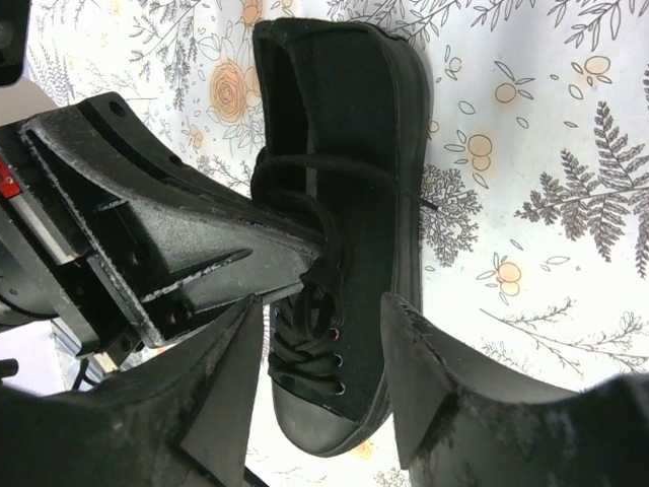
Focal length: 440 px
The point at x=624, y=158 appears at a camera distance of 16.4 centimetres.
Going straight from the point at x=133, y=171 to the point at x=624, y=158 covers 18.6 centimetres.
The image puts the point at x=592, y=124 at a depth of 16.8 centimetres.
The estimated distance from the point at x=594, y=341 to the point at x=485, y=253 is 5.9 centimetres.
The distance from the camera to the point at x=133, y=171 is 16.7 centimetres.
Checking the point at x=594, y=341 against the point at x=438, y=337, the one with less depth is the point at x=438, y=337.
